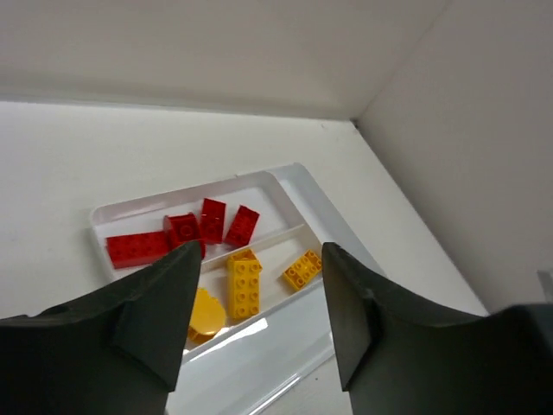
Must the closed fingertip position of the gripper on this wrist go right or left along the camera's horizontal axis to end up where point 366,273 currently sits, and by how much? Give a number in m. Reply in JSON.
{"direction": "right", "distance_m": 0.034}

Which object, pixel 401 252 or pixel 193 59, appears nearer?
pixel 193 59

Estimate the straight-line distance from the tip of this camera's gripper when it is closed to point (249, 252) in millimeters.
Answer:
283

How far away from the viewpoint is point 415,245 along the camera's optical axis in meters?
0.645

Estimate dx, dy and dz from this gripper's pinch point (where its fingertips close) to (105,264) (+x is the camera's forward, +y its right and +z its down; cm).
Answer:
(20.9, -17.8, 4.0)

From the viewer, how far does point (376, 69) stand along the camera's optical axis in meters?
0.710

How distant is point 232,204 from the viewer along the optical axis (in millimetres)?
491

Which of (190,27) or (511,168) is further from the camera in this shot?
(511,168)

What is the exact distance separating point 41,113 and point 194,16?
0.243 m

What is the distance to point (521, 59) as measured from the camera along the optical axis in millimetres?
572

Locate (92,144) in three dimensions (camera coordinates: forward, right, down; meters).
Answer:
(0.450, -0.250, -0.091)

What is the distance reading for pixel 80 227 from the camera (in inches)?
14.90

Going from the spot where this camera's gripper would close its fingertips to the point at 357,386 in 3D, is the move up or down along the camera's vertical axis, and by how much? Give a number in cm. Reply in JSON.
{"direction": "down", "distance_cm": 3.1}

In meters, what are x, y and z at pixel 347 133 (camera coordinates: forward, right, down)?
(0.784, 0.161, -0.183)

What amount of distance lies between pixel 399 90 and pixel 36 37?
672 millimetres

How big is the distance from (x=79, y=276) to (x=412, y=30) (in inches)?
27.59

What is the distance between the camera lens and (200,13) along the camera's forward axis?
1.505 ft

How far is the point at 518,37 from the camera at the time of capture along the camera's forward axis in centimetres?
57.2

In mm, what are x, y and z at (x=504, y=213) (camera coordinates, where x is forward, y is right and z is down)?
(622, 420, 3)

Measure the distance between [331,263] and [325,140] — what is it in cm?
62.1

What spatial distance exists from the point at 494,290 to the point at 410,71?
1.588ft

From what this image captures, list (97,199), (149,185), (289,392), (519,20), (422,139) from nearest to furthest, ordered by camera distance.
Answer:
1. (289,392)
2. (97,199)
3. (149,185)
4. (519,20)
5. (422,139)

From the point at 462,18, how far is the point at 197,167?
57.4 cm

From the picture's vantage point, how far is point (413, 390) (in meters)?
0.061

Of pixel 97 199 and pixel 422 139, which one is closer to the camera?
pixel 97 199

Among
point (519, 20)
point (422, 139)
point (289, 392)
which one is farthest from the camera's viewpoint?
point (422, 139)

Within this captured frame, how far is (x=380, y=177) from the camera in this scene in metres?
0.731
